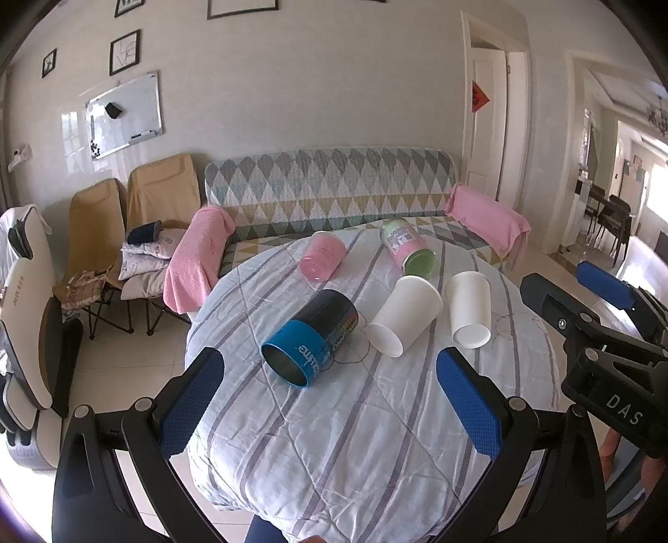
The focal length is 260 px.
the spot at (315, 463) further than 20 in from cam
no
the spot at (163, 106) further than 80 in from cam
no
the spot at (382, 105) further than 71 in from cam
no
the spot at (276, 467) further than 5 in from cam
yes
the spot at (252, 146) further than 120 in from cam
no
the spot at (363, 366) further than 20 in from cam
no
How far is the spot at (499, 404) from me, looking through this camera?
2.5 in
